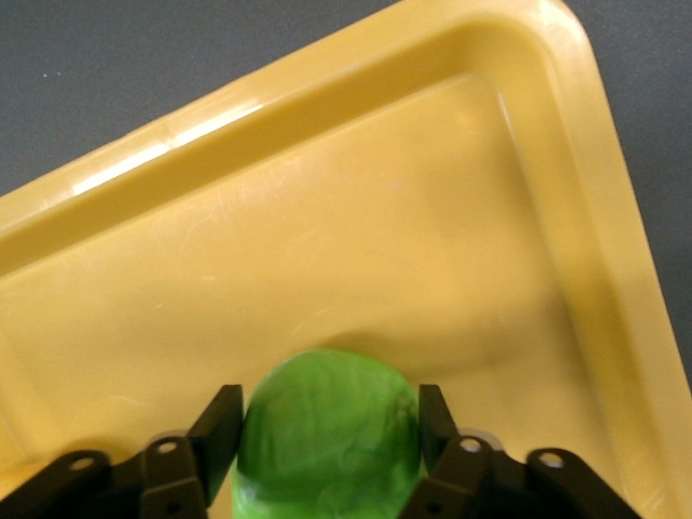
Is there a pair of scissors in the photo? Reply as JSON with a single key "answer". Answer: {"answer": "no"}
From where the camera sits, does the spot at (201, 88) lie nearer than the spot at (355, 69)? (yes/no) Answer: No.
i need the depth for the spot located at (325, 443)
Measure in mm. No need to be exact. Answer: 130 millimeters.
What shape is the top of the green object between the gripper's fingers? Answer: It is rounded, like a dome.
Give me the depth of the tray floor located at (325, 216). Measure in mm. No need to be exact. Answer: 177 millimeters.
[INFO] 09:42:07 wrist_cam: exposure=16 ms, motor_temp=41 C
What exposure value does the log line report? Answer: The log line reports an exposure of 16 ms.
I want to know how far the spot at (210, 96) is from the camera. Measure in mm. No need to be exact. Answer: 146 millimeters.
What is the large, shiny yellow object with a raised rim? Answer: a tray
